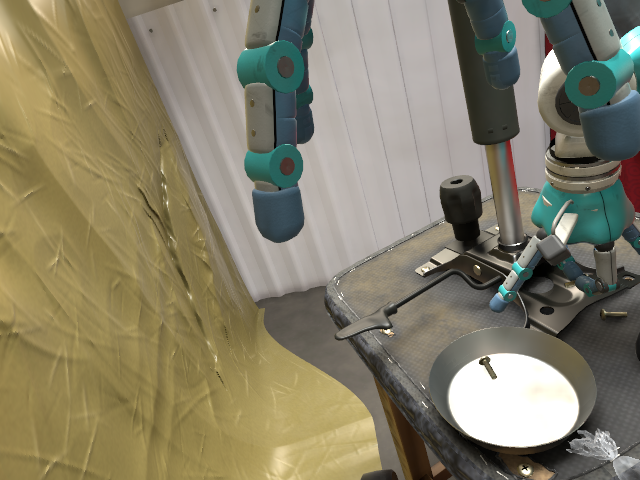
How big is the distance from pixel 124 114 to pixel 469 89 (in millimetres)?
985

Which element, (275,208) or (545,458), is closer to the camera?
(275,208)

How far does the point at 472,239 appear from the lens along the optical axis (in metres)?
0.670

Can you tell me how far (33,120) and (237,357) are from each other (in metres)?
0.920

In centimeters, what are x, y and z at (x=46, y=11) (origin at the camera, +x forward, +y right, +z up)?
(100.2, -57.9, 48.3)

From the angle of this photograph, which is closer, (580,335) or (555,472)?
(555,472)

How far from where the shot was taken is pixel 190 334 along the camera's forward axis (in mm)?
1283

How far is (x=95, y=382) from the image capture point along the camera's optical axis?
868mm

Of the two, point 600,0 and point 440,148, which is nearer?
point 600,0

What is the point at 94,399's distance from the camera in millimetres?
856

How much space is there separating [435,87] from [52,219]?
118.8cm

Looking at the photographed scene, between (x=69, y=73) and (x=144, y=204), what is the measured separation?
0.348 metres

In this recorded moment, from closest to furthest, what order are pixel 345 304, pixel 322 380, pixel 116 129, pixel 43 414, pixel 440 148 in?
1. pixel 345 304
2. pixel 43 414
3. pixel 116 129
4. pixel 322 380
5. pixel 440 148

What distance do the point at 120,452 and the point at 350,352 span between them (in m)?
0.828

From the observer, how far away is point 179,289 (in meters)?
1.320

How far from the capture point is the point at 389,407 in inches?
30.91

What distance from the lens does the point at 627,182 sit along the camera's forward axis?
1.353 metres

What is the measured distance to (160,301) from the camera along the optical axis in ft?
3.821

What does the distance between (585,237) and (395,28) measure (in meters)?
1.228

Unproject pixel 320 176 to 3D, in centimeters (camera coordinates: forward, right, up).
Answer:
(169.6, 0.2, 22.7)

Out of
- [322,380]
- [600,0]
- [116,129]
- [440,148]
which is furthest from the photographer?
[440,148]

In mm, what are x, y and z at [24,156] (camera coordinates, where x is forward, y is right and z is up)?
(830, -517, 146)

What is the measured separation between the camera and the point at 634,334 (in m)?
0.491
